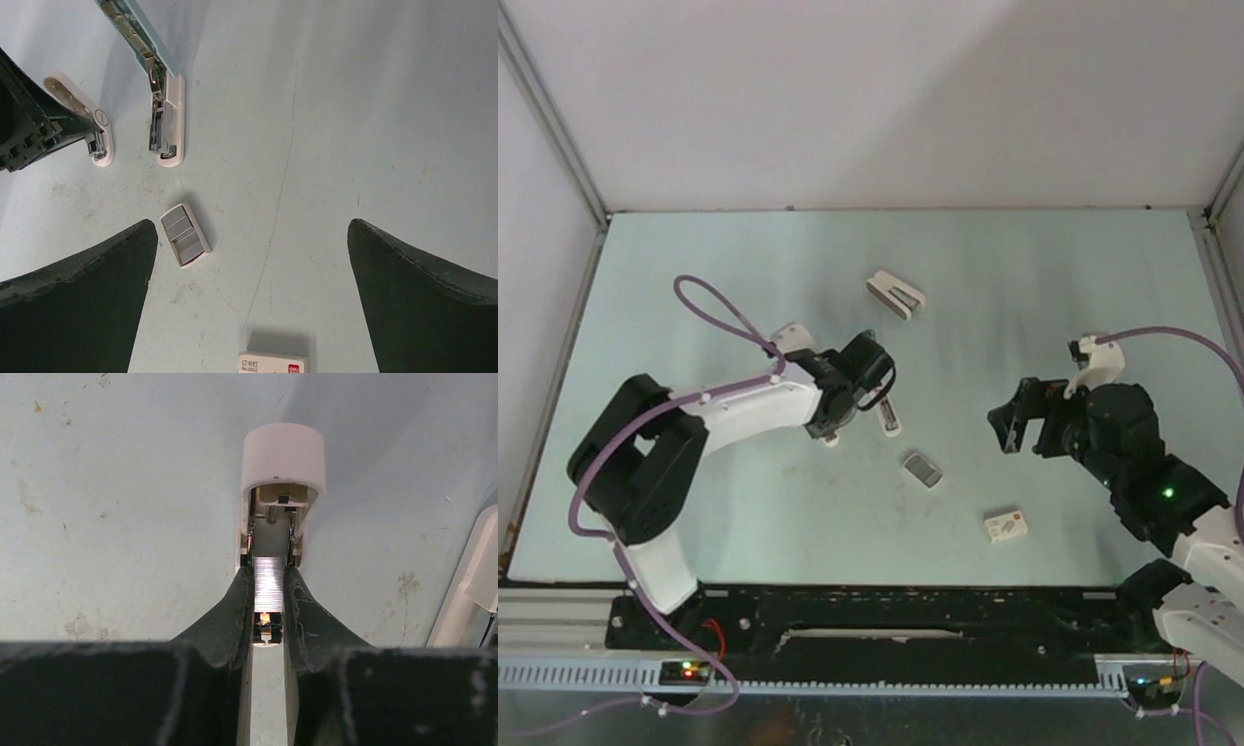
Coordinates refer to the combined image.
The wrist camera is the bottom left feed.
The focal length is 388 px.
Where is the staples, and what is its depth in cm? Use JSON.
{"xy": [270, 595], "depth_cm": 14.1}
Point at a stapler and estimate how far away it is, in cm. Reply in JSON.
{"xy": [283, 458], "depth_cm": 9.9}
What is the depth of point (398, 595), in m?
0.180
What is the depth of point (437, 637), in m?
0.181
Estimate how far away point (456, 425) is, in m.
0.164
